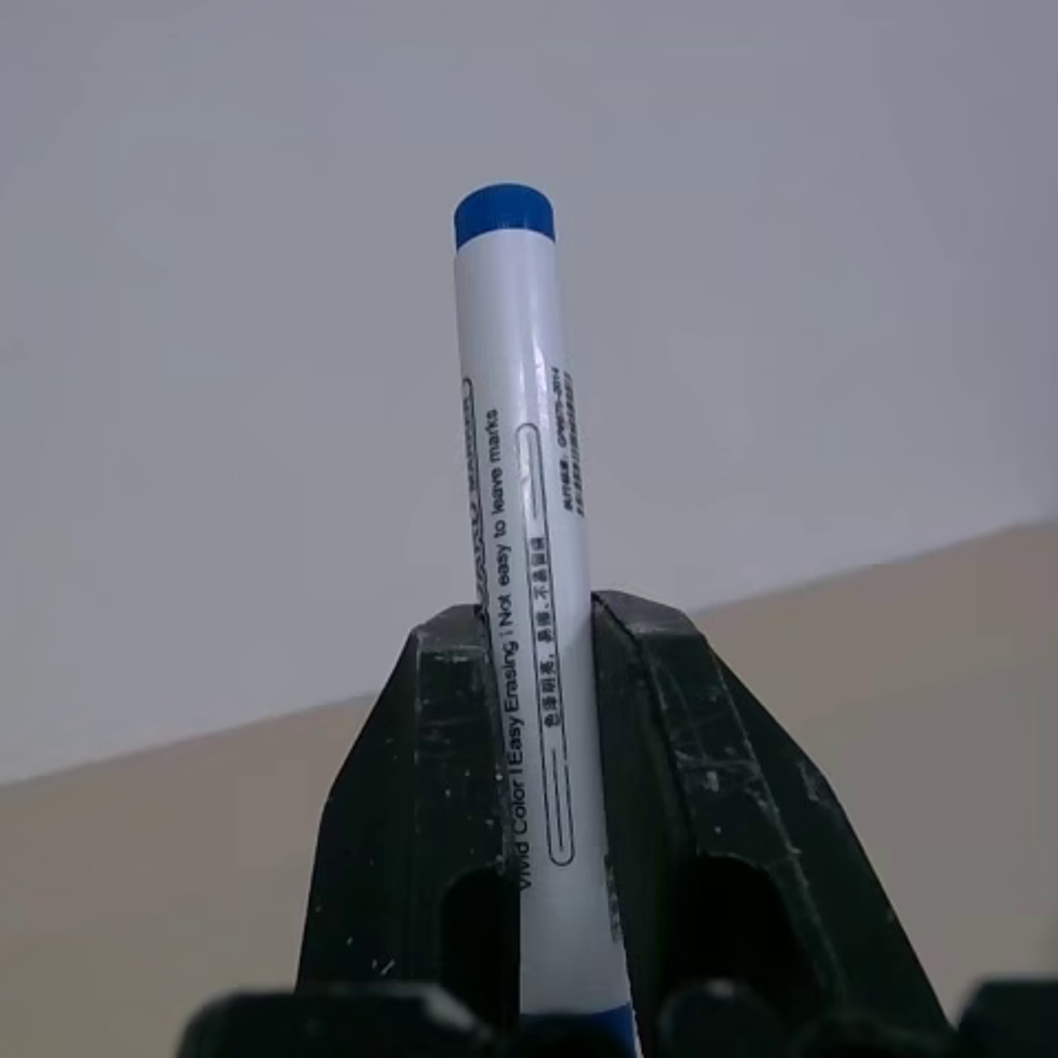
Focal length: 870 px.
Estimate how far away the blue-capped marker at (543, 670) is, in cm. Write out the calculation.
True size ≈ 8.8 cm
Endpoints: (497, 186), (576, 1017)
Size in the image = √((576 − 497)² + (1017 − 186)²) = 835 px
Depth = focal length × true size / size in the image = 870 × 8.8 / 835 = 9.2 cm
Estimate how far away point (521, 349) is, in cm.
9.5
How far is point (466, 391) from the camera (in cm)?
9.8
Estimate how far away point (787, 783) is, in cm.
6.5
